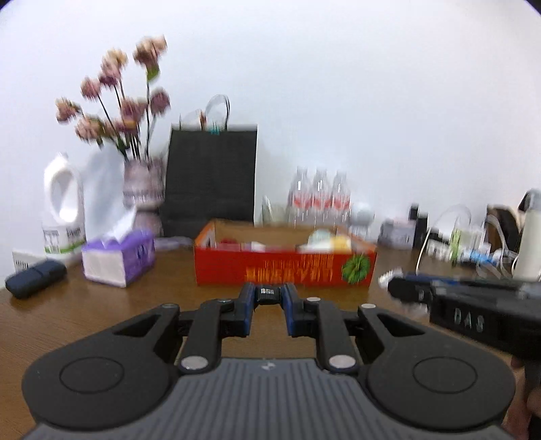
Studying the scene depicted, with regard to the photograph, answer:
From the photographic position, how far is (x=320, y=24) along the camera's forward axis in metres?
0.68

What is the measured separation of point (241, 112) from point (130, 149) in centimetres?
36.4

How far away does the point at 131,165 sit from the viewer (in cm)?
63.2

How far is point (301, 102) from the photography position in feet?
2.43

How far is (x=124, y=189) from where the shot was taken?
2.143ft

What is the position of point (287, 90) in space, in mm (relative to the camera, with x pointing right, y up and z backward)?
(57, 443, -731)

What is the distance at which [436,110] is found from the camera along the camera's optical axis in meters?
0.76

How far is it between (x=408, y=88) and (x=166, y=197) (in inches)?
36.21

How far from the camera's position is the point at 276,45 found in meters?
0.70

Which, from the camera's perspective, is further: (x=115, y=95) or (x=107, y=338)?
(x=115, y=95)

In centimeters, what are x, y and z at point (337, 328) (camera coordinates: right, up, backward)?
(2.3, -3.4, -7.8)

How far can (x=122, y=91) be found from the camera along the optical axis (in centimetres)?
69.0

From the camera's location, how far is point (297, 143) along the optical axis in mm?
766

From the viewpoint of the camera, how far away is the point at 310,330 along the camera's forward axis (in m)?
0.10

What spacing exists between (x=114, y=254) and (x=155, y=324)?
36.1cm

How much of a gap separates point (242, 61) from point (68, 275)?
2.576ft

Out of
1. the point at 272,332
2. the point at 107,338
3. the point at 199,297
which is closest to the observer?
the point at 107,338

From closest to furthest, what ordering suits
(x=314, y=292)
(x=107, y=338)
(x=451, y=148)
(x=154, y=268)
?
(x=107, y=338), (x=314, y=292), (x=154, y=268), (x=451, y=148)

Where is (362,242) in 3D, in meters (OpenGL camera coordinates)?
(0.194, -0.031, -0.504)

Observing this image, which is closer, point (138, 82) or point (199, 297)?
point (199, 297)

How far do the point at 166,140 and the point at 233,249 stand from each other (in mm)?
534

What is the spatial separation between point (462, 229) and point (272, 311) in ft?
2.21
